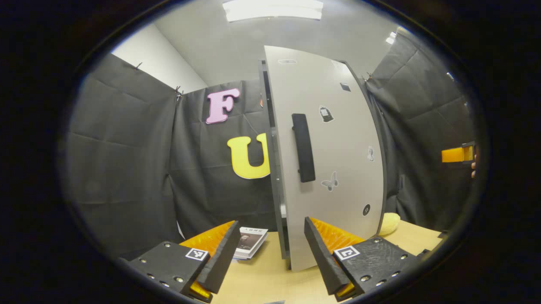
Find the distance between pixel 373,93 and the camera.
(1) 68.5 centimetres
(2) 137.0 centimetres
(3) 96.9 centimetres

3

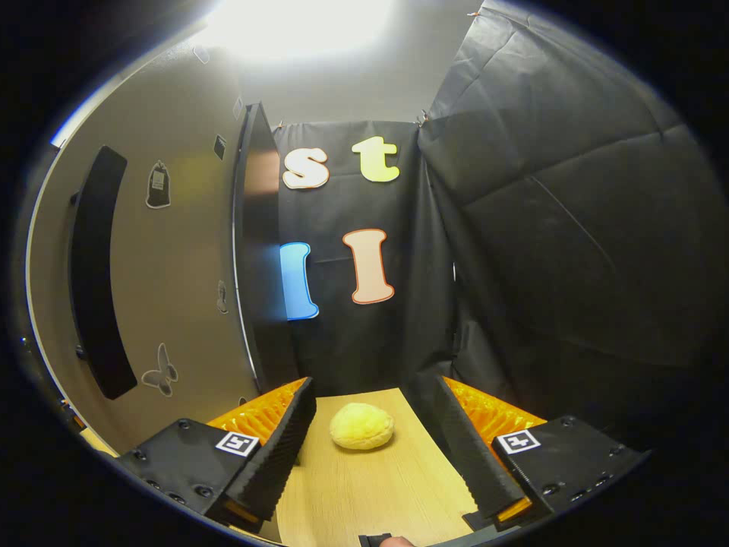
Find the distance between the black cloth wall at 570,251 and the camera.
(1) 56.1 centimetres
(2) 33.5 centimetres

2

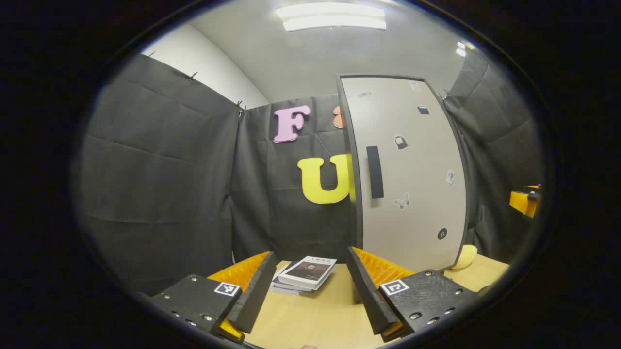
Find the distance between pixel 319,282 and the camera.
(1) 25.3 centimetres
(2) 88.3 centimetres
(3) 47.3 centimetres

3

